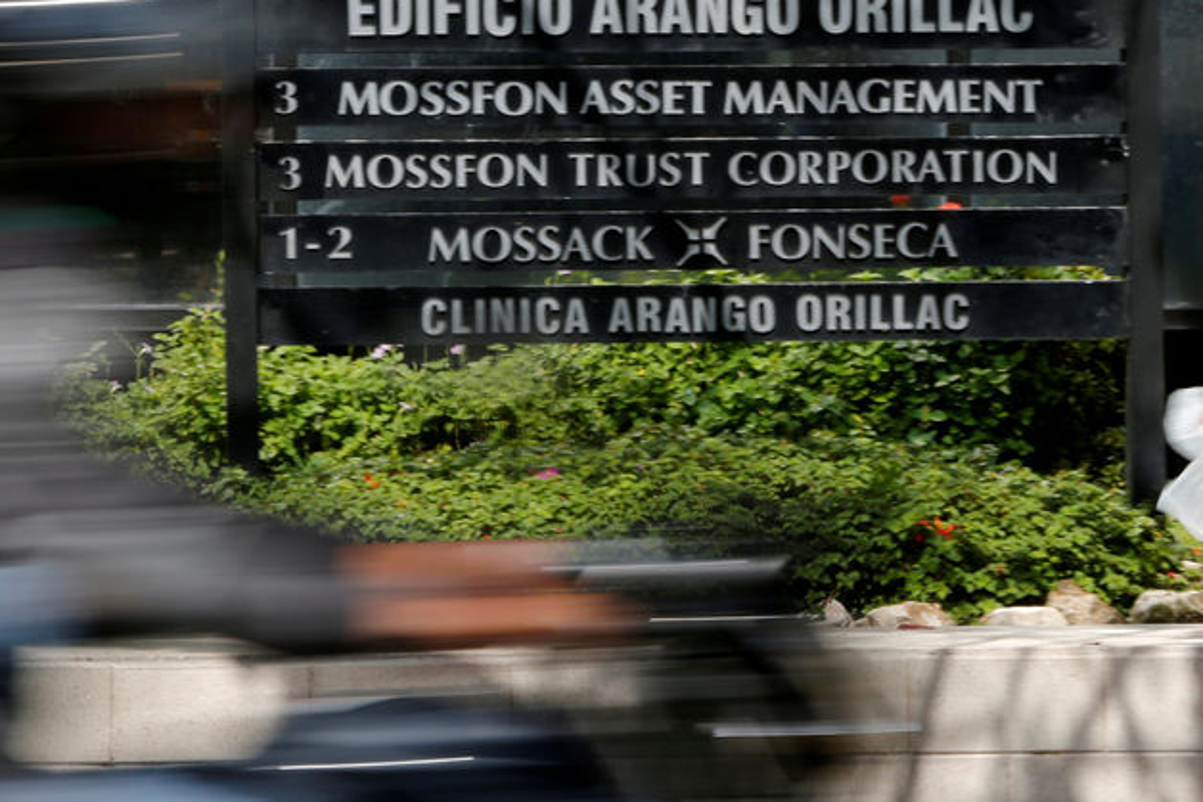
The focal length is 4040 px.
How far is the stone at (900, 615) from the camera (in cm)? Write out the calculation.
Opposite edges: (857, 623), (955, 621)
Actual size ≈ 27.1 cm
Size in the image = √((955 - 857)² + (623 - 621)²) = 98 px
Distance = focal length · actual size / size in the image = 4040 · 27.1 / 98 = 1117.2 cm
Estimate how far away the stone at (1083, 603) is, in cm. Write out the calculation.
Opposite edges: (1055, 583), (1119, 621)
Actual size ≈ 21.0 cm
Size in the image = √((1119 - 1055)² + (621 - 583)²) = 74 px
Distance = focal length · actual size / size in the image = 4040 · 21.0 / 74 = 1146.5 cm
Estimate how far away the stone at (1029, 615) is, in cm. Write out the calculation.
Opposite edges: (979, 620), (1066, 619)
Actual size ≈ 24.2 cm
Size in the image = √((1066 - 979)² + (620 - 619)²) = 87 px
Distance = focal length · actual size / size in the image = 4040 · 24.2 / 87 = 1123.8 cm
